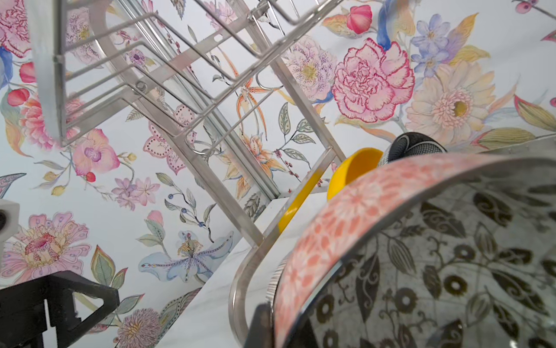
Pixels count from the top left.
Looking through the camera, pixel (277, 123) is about 70.0 centimeters away.
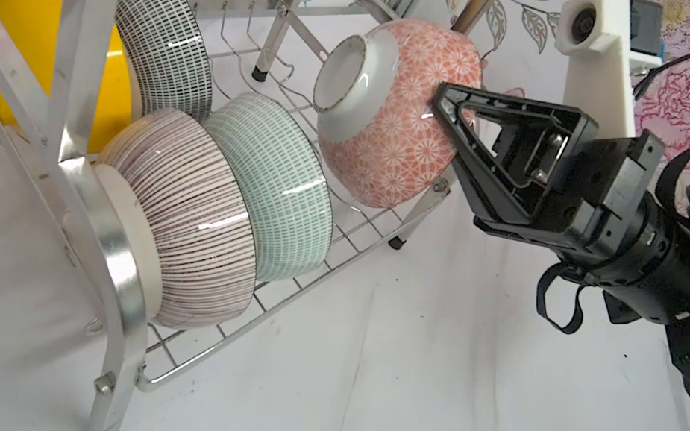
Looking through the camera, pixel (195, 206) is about 21.9 centimeters away.
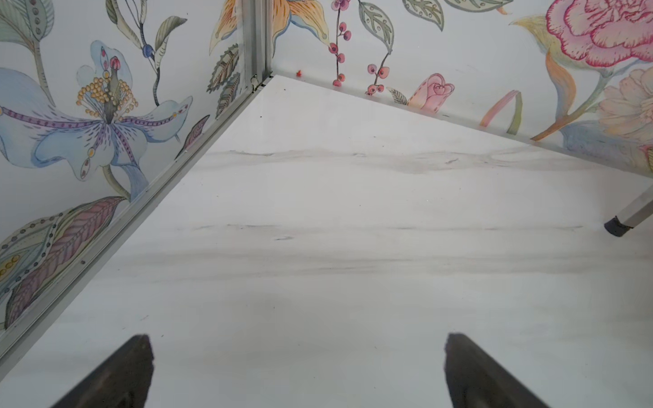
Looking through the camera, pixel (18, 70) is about 18.5 centimeters away.
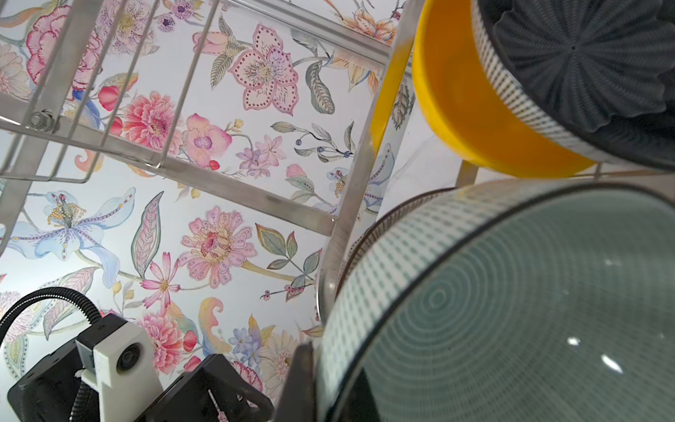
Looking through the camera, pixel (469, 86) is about 15.4 centimeters away.
